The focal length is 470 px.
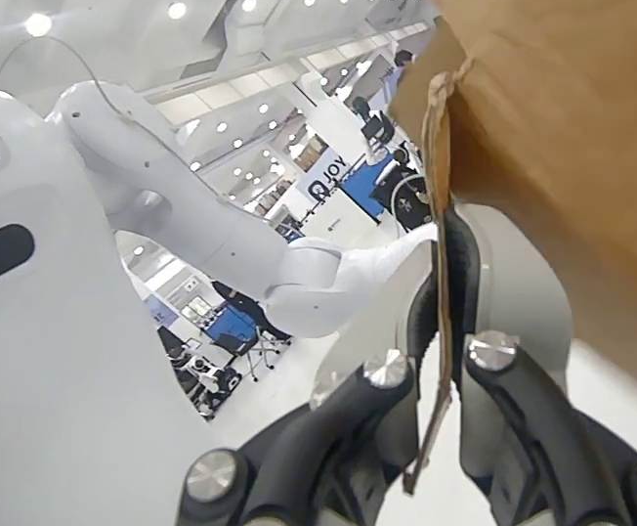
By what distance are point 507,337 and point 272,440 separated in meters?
0.046

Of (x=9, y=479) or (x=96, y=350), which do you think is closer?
(x=9, y=479)

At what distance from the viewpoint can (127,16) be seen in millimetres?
5304

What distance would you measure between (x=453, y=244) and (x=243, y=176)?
6791 millimetres

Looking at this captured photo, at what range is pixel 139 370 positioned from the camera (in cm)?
37.6

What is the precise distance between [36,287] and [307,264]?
294 millimetres

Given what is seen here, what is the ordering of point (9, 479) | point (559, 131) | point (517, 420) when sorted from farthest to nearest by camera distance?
point (9, 479), point (559, 131), point (517, 420)

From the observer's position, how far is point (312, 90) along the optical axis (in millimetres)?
6784

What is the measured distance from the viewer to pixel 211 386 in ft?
19.484

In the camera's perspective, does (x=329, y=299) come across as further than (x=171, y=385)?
Yes

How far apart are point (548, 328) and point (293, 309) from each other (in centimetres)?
48.9

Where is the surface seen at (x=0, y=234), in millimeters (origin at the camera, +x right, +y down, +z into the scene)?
(-178, -16, 306)

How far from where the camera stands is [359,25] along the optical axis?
7.011 m

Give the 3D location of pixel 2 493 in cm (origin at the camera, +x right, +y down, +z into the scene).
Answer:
(-16.8, 12.4, 29.0)

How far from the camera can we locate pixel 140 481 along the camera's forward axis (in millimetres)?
342

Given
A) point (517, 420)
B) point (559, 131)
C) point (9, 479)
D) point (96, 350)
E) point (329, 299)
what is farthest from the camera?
point (329, 299)

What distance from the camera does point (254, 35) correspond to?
662.5 cm

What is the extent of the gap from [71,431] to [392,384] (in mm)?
296

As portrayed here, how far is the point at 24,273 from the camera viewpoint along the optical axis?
1.038ft

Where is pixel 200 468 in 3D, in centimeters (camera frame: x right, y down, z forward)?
(-1.7, 3.3, 8.0)

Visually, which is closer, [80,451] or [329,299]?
[80,451]

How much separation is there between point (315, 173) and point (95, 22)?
2857mm

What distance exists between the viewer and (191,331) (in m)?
5.904
